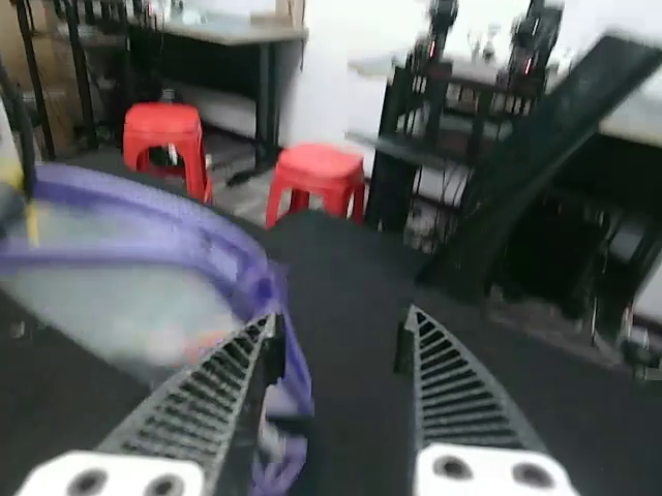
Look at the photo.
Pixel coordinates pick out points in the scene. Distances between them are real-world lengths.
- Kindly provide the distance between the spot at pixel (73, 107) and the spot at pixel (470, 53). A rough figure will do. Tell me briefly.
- roughly 1.9 m
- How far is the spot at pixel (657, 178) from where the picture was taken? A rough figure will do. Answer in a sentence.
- It's about 1.2 m away.
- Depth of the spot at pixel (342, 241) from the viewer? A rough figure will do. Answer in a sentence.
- It's 1.1 m away.
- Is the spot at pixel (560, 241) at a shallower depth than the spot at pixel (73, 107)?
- yes
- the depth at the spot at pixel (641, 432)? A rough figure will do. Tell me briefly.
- Around 0.3 m.
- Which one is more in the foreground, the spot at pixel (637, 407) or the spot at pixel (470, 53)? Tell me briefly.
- Closer: the spot at pixel (637, 407)
